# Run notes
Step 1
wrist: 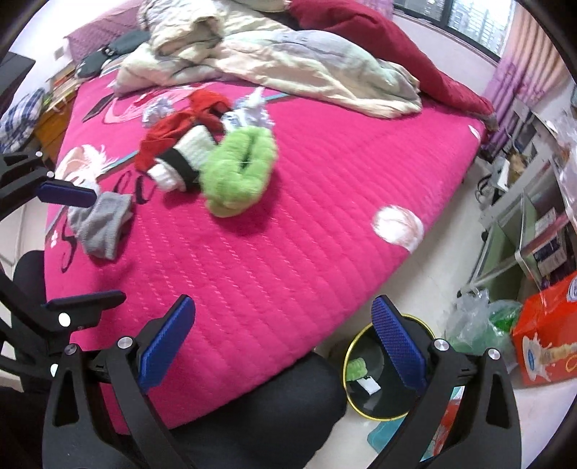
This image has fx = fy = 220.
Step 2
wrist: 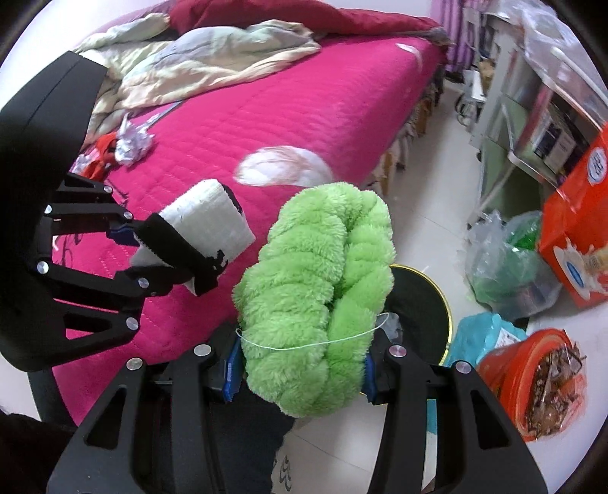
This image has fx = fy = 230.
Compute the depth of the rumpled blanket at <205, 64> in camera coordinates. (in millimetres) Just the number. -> 313
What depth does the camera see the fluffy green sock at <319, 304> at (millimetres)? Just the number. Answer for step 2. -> 86
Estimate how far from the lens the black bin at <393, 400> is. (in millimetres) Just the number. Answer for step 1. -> 418
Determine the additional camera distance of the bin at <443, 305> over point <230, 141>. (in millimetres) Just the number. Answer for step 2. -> 106
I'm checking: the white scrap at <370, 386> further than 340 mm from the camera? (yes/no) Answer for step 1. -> yes
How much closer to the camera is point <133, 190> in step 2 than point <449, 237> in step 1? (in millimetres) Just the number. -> 559
